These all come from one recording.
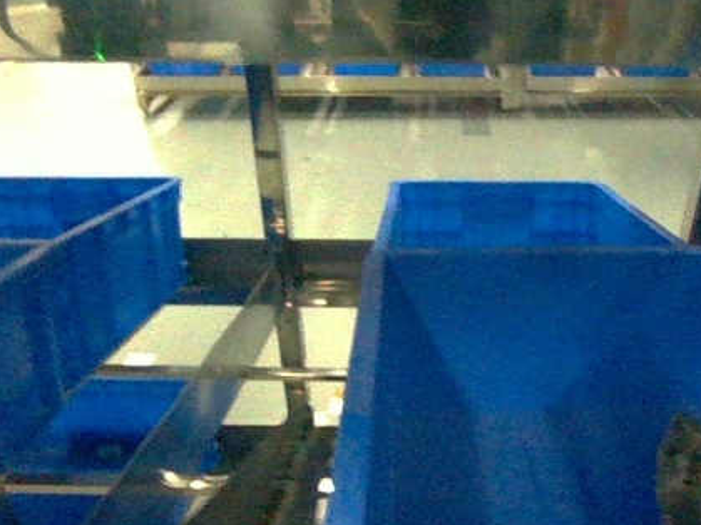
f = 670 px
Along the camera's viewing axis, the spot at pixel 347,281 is 109.3 centimeters out.
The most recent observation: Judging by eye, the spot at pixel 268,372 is 88.7 centimeters from the camera.
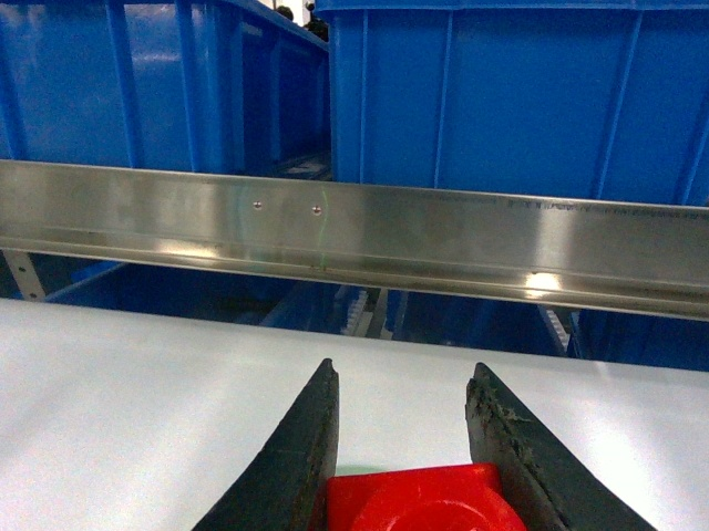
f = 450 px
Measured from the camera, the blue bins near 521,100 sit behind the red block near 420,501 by 28.1 centimeters.
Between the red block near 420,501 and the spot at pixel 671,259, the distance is 40.2 centimeters.
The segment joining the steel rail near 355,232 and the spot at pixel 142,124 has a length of 22.2 centimeters.
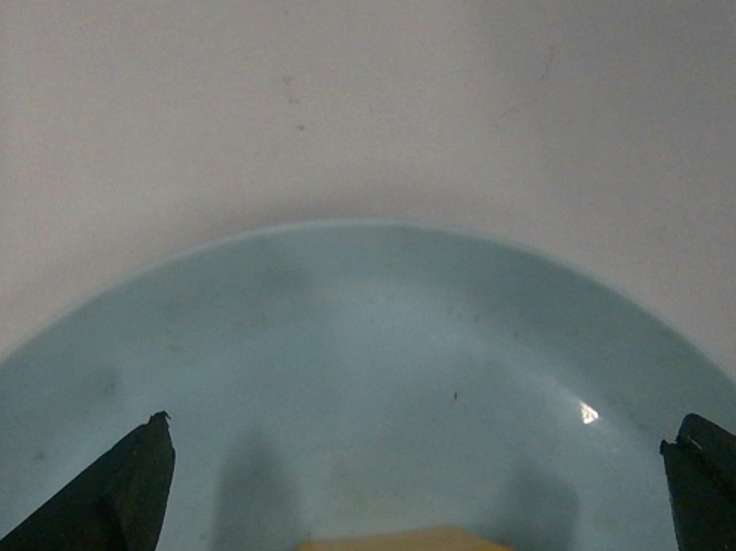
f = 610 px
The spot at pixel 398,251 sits 12.6 centimeters from the camera.
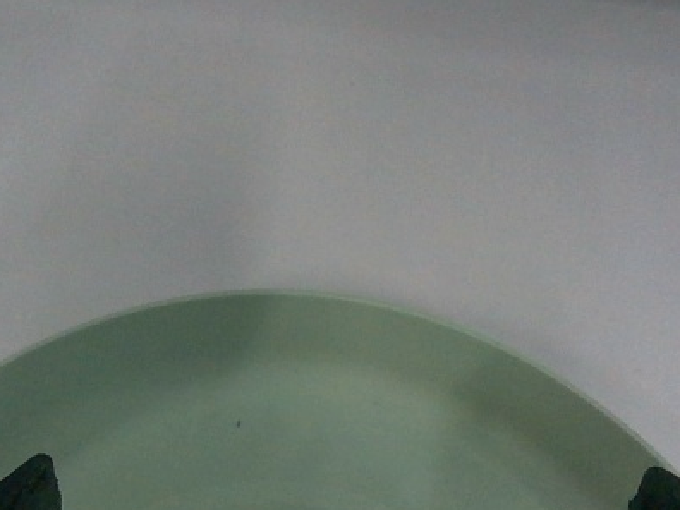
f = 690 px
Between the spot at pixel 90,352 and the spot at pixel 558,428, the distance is 9.7 centimeters.
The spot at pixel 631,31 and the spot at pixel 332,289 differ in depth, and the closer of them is the spot at pixel 332,289.
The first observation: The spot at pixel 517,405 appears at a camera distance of 64.8 centimeters.
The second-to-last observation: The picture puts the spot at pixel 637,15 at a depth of 17.7 centimeters.
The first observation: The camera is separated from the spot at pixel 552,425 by 62.1 centimeters.
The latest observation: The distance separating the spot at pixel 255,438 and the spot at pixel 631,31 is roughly 20.1 centimeters.
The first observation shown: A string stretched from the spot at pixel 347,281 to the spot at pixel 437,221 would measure 18.1 centimeters.
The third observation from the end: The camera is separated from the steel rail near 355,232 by 40.6 centimeters.
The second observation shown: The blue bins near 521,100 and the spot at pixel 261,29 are 27.3 centimeters apart.
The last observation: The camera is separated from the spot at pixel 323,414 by 14.5 centimeters.
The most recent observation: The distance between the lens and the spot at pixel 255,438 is 14.1 centimeters.
